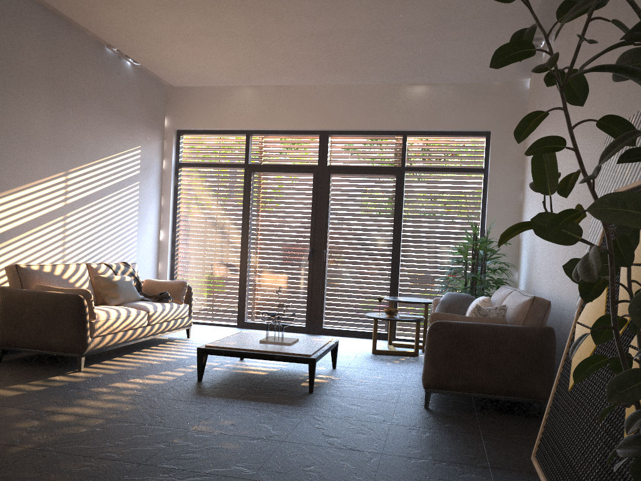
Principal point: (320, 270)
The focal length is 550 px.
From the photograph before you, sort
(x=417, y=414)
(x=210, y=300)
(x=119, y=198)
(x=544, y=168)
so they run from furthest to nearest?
(x=210, y=300)
(x=119, y=198)
(x=417, y=414)
(x=544, y=168)

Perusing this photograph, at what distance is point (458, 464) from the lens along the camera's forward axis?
123 inches

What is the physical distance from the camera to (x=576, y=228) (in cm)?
215

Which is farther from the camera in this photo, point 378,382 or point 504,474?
point 378,382

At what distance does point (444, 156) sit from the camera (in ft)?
25.0

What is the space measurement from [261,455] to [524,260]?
478cm

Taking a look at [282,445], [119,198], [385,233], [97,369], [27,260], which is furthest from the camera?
[385,233]

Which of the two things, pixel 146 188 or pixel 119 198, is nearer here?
pixel 119 198

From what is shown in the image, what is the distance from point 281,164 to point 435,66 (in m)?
2.64

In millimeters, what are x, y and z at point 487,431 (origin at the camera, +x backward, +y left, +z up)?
(-3786, -1139, -1094)

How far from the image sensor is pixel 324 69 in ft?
22.3

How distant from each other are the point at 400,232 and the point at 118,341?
13.2ft

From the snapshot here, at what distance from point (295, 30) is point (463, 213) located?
3.37 meters

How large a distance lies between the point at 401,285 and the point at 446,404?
3.47m

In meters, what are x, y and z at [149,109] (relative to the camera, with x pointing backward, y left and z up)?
(-7.83, 2.42, 2.27)

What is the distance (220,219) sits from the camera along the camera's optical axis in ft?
27.3

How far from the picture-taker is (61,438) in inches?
127

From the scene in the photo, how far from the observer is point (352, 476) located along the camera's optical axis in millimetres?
2886

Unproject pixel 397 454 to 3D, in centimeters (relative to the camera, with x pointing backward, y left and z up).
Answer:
(-324, -45, -107)

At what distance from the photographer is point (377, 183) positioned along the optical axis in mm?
7822

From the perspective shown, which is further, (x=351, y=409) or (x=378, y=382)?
(x=378, y=382)

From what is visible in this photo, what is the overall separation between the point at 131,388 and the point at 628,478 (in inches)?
140

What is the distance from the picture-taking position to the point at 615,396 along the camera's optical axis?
4.40 feet
